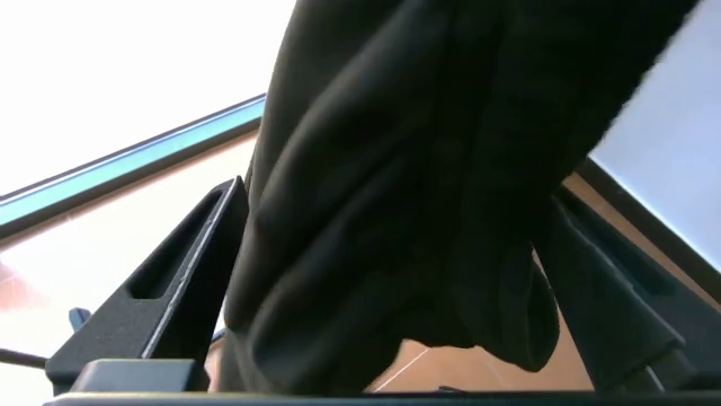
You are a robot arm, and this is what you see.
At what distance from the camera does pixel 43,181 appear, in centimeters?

117

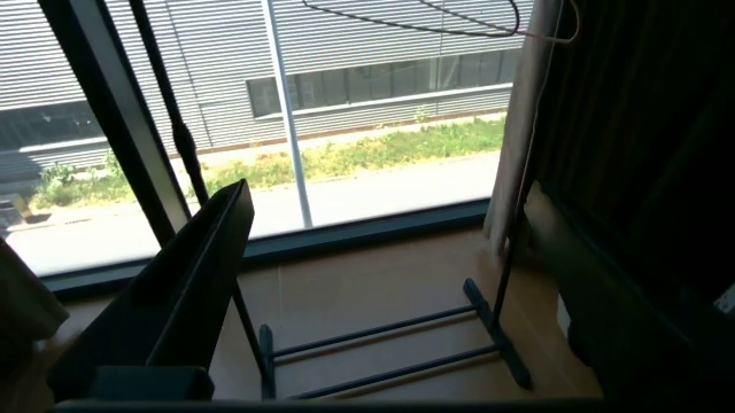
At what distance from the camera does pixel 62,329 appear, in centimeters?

138

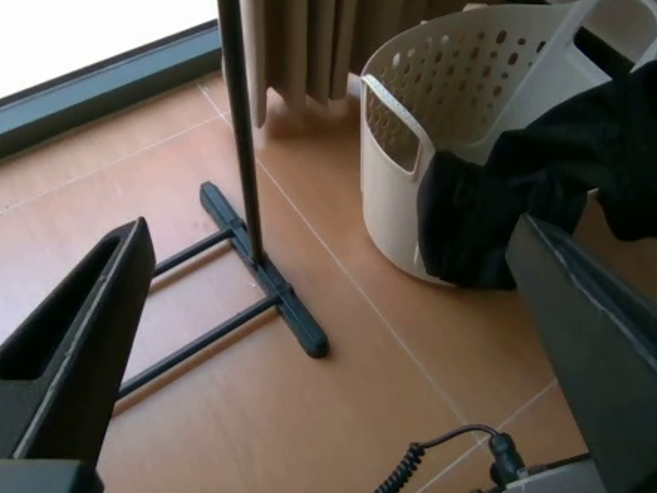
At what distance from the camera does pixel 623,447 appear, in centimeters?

15

